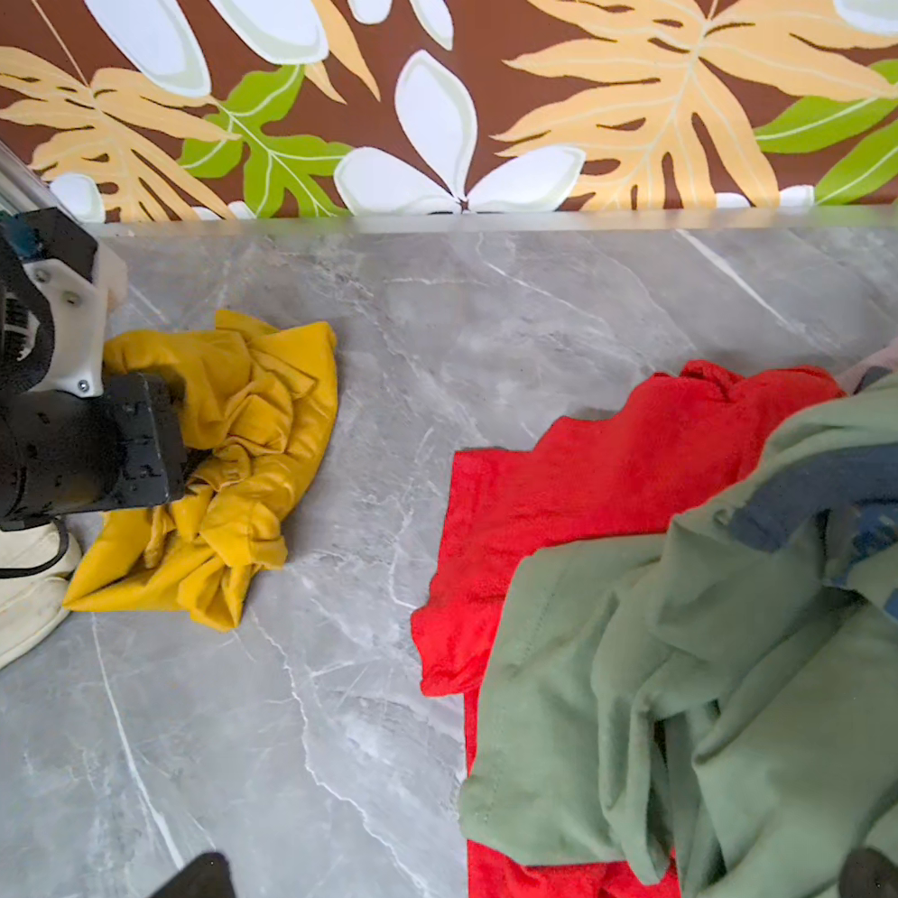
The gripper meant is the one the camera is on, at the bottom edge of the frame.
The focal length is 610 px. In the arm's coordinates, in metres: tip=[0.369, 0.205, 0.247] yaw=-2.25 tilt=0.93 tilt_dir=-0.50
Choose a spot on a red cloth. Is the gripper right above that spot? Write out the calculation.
Red cloth: at (608, 476)
Going straight down, the gripper lands at: (621, 860)
Offset right in the picture ≈ 0.003 m
Offset up in the picture ≈ 0.172 m
Picture right, in the arm's axes = (cos(yaw), sin(yaw)) = (cos(-2.25), sin(-2.25)) = (-0.628, -0.778)
Picture up, in the arm's axes = (-sin(yaw), cos(yaw)) = (0.778, -0.628)
Move = offset right × picture right + offset up × picture up = 0.003 × (-0.628, -0.778) + 0.172 × (0.778, -0.628) = (0.132, -0.110) m
Goal = tip + move = (0.369, 0.205) + (0.132, -0.110) = (0.501, 0.095) m
Distance to move = √(0.132² + (-0.110)²) = 0.172 m
Lined up (within 0.02 m)? 0.172 ≥ 0.02, so no
